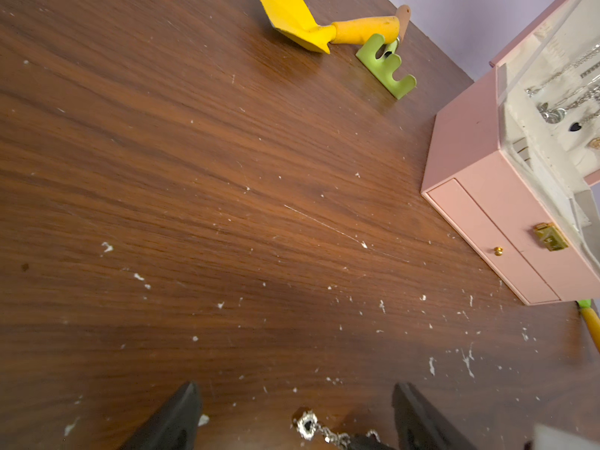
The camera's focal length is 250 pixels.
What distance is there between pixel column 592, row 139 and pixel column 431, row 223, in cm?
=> 29cm
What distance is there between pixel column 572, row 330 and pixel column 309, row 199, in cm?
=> 47cm
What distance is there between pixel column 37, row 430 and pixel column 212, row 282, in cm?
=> 8cm
